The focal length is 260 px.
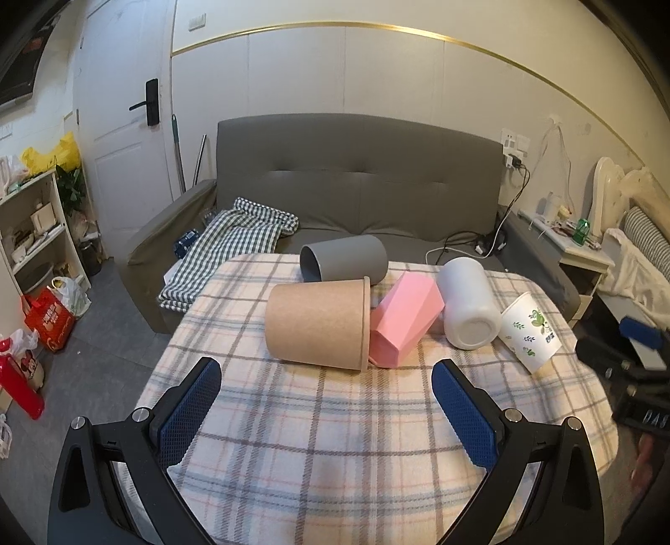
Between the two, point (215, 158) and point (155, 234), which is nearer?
point (155, 234)

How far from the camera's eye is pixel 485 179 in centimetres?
79.9

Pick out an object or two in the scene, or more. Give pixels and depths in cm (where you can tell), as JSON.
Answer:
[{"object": "shelf", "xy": [29, 235]}, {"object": "pale grey cup", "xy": [469, 308], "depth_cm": 23.7}, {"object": "plaid-covered table", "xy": [335, 440], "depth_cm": 18.7}, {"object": "brown paper cup", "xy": [318, 325], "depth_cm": 20.6}, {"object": "pink faceted cup", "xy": [404, 327], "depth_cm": 23.0}, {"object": "dark grey cup", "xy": [344, 258], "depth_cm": 30.2}]

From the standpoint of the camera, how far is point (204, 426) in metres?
0.186

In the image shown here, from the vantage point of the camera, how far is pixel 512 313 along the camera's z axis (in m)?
0.238

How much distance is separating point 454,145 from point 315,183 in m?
0.549

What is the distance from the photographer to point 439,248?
0.874m

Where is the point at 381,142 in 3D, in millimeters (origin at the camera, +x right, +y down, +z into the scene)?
(198, -513, 802)

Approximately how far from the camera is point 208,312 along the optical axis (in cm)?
30.5

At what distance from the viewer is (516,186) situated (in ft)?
2.913

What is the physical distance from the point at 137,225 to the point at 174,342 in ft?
4.718

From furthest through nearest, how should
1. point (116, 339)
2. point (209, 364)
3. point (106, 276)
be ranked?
point (106, 276) → point (116, 339) → point (209, 364)

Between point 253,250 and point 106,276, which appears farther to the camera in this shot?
point 106,276

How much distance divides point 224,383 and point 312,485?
0.127m

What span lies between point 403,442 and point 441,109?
3.606ft

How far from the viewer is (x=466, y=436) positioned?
0.229ft

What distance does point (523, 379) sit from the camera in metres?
0.223

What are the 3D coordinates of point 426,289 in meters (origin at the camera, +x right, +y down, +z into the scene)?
(0.107, 0.003, 0.258)
